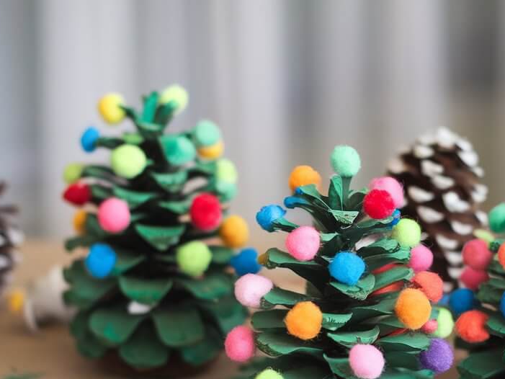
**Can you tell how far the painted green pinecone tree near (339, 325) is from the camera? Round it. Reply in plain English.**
It's roughly 16 inches from the lens.

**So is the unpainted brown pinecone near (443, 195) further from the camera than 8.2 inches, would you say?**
Yes

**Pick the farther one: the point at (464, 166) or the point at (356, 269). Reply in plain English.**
It's the point at (464, 166).

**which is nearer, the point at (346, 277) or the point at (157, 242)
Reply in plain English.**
the point at (346, 277)

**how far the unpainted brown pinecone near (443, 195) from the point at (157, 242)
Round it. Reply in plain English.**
Somewhere around 4 inches.

